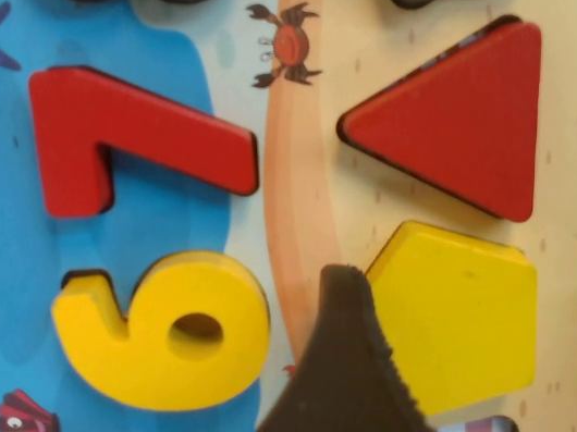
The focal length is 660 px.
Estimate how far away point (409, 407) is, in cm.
7.0
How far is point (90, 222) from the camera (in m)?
0.13
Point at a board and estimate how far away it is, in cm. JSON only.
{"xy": [304, 193], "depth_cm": 12.3}
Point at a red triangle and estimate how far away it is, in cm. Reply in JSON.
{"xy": [456, 122], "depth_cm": 11.5}
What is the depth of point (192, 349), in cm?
12.7
